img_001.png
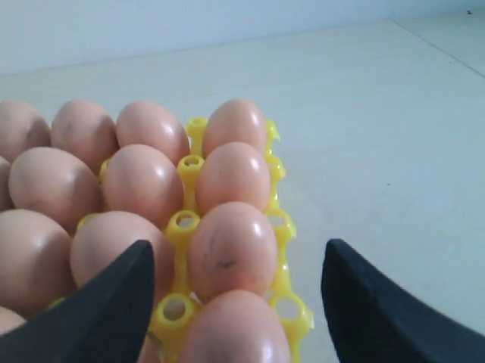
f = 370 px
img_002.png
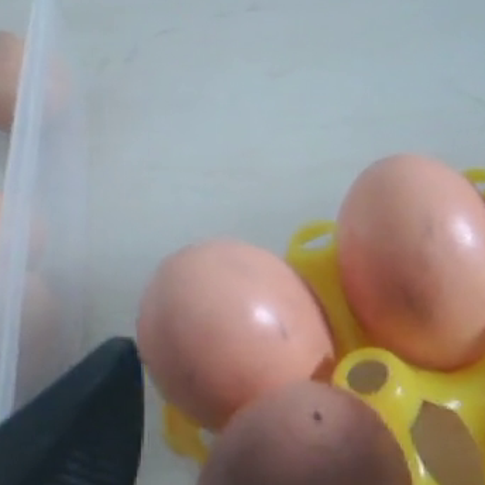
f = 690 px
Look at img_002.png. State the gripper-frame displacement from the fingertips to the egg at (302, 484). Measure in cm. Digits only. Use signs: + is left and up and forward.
0.3, -0.1, -2.3

